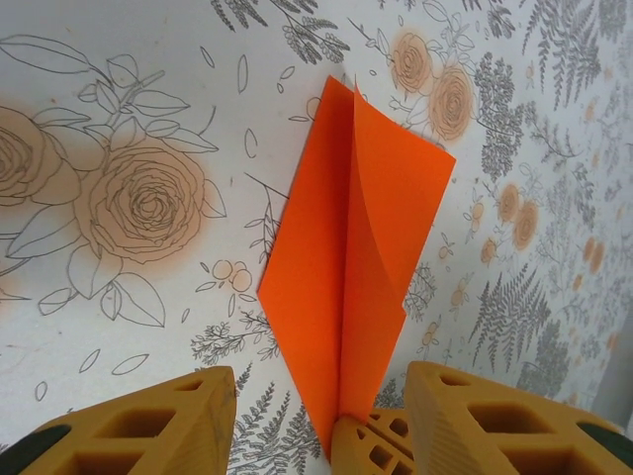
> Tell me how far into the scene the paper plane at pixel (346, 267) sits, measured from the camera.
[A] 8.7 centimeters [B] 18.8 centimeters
[B] 18.8 centimeters
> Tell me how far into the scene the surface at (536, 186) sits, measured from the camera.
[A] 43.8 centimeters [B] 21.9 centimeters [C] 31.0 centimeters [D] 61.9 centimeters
[C] 31.0 centimeters
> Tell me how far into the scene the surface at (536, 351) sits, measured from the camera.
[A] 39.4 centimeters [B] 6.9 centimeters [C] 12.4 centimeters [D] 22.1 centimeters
[A] 39.4 centimeters
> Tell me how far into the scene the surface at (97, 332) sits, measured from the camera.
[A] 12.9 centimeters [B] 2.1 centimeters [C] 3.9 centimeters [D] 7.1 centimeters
[A] 12.9 centimeters
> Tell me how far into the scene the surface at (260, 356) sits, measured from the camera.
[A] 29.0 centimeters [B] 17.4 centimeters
[B] 17.4 centimeters
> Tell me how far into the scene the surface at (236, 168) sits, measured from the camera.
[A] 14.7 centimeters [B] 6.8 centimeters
[A] 14.7 centimeters
